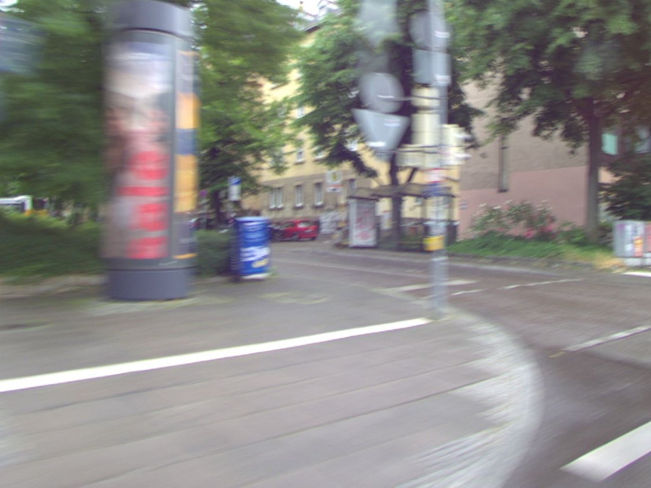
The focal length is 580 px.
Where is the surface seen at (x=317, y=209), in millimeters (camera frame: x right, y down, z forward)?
(-529, -2552, 44068)

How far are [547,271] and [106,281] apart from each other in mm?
11701

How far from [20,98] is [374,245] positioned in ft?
60.0

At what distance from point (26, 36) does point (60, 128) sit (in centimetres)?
1040

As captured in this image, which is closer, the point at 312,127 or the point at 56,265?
the point at 56,265

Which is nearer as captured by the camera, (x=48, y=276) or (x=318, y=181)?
(x=48, y=276)

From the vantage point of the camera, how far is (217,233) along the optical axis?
45.6 ft

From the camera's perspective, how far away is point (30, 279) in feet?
36.1

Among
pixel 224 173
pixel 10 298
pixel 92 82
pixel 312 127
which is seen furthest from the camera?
pixel 224 173

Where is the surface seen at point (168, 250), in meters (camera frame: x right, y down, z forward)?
(-2.57, 0.09, 9.65)

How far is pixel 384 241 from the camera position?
26.5 m

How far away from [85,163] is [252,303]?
4.82 meters

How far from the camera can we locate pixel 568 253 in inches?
692

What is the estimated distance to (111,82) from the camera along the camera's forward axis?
9.73 m

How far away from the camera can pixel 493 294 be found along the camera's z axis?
11415 millimetres

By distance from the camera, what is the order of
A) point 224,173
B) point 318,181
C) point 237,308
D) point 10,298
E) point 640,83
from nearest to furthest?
1. point 237,308
2. point 10,298
3. point 640,83
4. point 224,173
5. point 318,181

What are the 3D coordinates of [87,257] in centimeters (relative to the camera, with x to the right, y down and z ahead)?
(-492, 26, 1225)

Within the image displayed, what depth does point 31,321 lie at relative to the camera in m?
8.07

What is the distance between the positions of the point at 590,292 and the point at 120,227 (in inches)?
358

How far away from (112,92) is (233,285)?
432 cm

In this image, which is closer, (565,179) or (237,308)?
(237,308)

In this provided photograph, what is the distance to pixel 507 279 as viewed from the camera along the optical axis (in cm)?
1381

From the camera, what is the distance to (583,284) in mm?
13178
